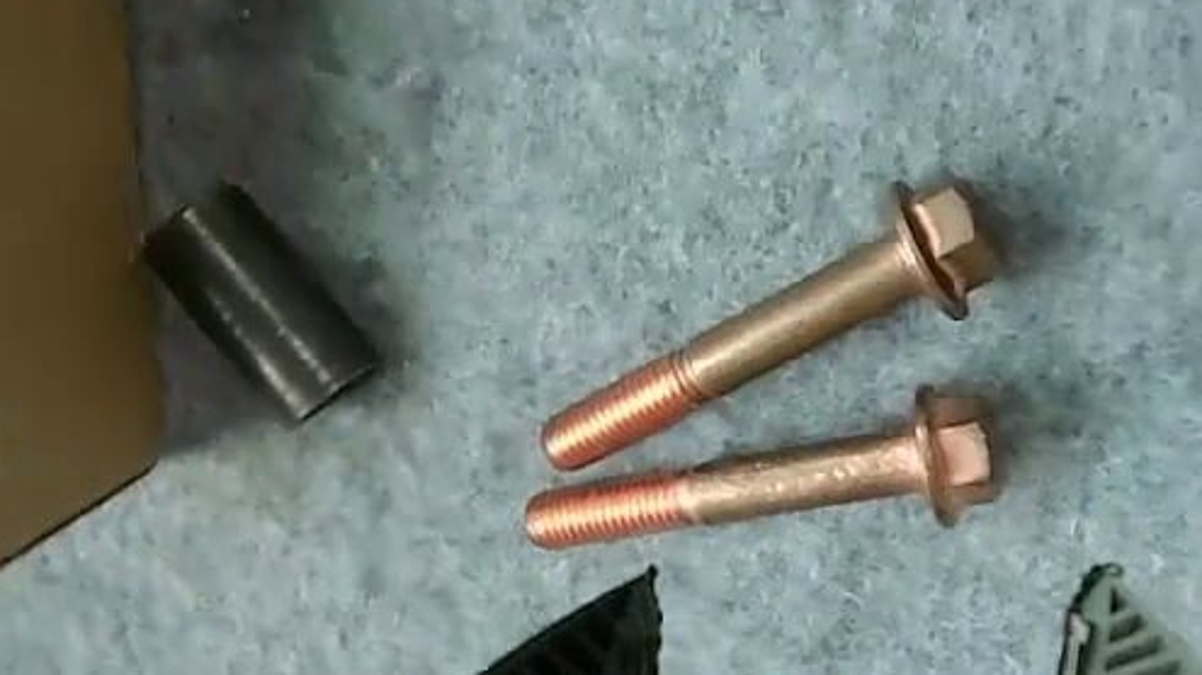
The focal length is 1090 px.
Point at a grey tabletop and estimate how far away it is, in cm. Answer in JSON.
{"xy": [673, 27], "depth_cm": 15.3}
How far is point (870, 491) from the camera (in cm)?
15.9
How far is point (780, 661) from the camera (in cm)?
18.6
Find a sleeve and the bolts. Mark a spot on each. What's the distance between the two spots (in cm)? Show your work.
Sleeve: pixel (261, 304), depth ≈ 16.4 cm
Bolts: pixel (761, 336), depth ≈ 15.6 cm
Gap across the image ≈ 7.5 cm
Depth gap = 16.4 − 15.6 = 0.8 cm
Total distance = √(gap across the image² + depth gap²) = √(7.5² + 0.8²) = 7.5 cm
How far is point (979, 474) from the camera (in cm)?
15.1
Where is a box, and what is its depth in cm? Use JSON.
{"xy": [30, 222], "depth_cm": 15.1}
